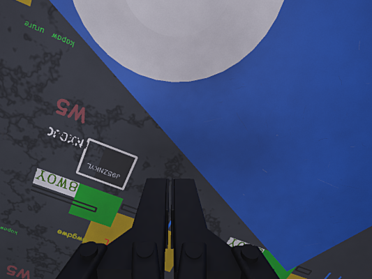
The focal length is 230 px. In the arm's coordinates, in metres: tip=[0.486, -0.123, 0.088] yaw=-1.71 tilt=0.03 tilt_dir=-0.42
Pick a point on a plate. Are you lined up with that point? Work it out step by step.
Plate: at (178, 3)
Spot straight below the gripper: (170, 113)
Error right in the image ≈ 0.005 m
Error up in the image ≈ 0.092 m
Image right, in the arm's axes = (cos(yaw), sin(yaw)) = (cos(-1.71), sin(-1.71)) = (-0.139, -0.990)
Image up, in the arm's axes = (-sin(yaw), cos(yaw)) = (0.990, -0.139)
Move = error right × image right + error up × image up = 0.005 × (-0.139, -0.990) + 0.092 × (0.990, -0.139) = (0.090, -0.018) m
Target = tip + move = (0.486, -0.123) + (0.090, -0.018) = (0.576, -0.141) m
Length of the move = √(0.090² + (-0.018)²) = 0.092 m
Lined up (within 0.02 m)? 0.092 ≥ 0.02, so no
